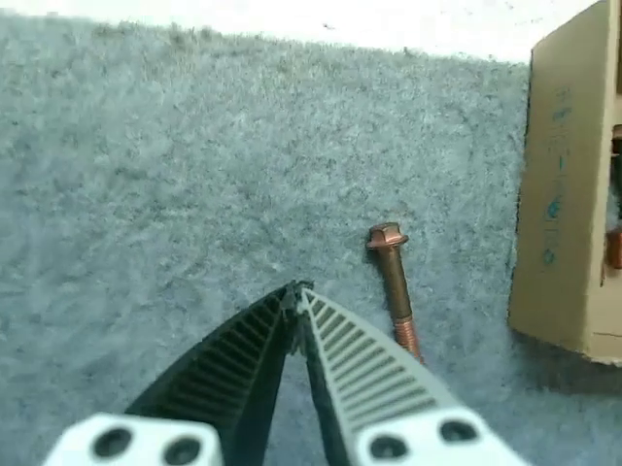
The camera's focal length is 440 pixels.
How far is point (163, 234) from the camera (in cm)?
20.4
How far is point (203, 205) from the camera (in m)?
0.21
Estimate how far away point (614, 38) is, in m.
0.18
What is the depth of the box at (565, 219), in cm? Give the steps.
Real size: about 15.0 cm
Edge pixels: (565, 24), (565, 348)
Size in the image = 348 - 24 = 324 px
Distance from the camera = focal length * real size / size in the image = 440 * 15.0 / 324 = 20.4 cm
